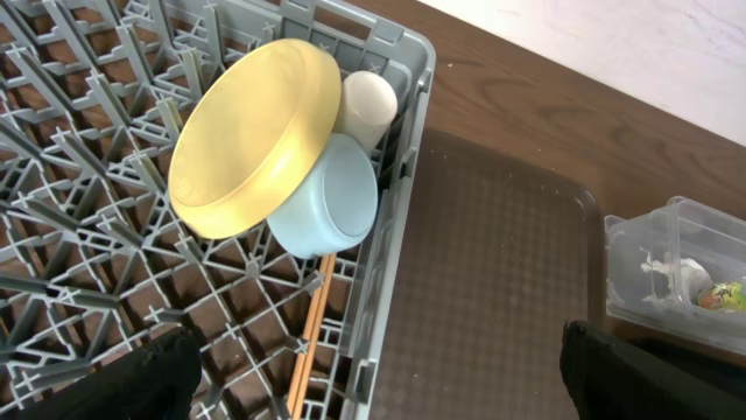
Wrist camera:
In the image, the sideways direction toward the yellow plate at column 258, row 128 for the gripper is left.
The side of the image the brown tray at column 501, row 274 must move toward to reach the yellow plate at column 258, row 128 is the left.
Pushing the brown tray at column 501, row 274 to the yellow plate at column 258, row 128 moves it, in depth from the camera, closer
